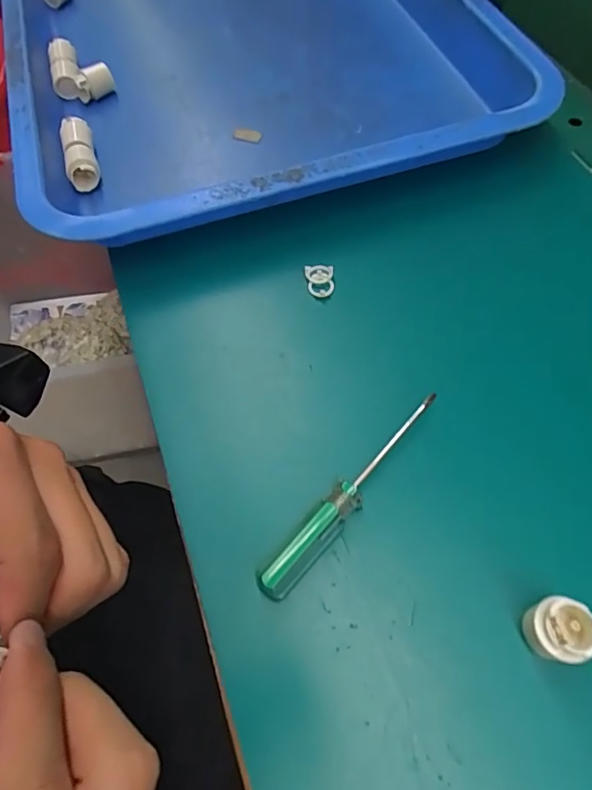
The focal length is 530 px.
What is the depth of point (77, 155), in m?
0.348
